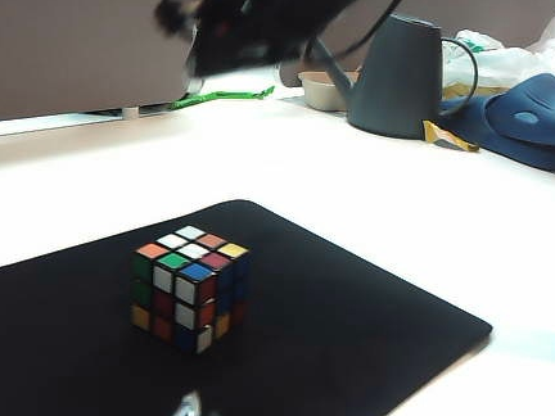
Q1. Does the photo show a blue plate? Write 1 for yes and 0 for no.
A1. 0

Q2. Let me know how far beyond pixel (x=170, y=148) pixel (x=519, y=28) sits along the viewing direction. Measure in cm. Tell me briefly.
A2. Relative to the camera, pixel (x=519, y=28) is deeper than pixel (x=170, y=148) by 59.0 cm.

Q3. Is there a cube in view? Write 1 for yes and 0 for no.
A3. 1

